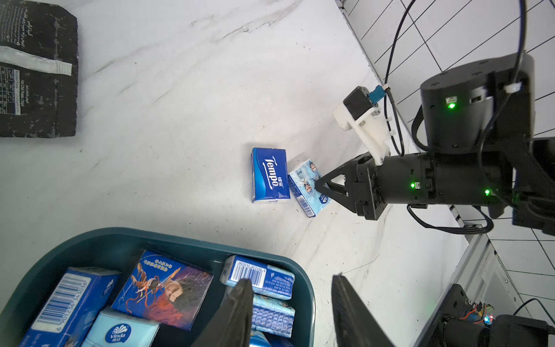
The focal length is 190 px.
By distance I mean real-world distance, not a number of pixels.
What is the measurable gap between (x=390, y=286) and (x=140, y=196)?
0.41 meters

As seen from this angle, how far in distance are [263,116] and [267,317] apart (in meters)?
0.26

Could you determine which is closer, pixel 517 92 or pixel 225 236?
pixel 517 92

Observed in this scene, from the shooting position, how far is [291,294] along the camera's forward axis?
0.718 feet

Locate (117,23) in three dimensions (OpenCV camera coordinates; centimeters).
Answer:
(-23.3, -19.3, 26.8)

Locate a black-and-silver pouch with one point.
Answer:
(36, 75)

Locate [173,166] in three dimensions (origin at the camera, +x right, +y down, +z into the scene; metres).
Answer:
(-0.146, -0.009, 0.251)

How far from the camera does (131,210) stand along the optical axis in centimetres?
22.2

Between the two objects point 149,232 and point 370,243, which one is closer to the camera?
point 149,232

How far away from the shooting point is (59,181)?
0.20m

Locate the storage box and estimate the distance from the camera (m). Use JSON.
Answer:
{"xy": [149, 235], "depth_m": 0.171}

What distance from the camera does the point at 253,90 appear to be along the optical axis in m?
0.33

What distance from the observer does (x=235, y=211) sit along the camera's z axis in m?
0.27

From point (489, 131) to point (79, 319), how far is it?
346mm

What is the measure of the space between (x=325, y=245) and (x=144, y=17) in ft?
1.39

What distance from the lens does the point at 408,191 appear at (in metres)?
0.20

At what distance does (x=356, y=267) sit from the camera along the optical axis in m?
0.33

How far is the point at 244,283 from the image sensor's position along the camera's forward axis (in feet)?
0.29

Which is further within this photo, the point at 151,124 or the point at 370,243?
the point at 370,243

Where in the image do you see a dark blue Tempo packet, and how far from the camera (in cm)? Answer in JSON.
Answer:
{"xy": [270, 176], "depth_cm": 27.4}
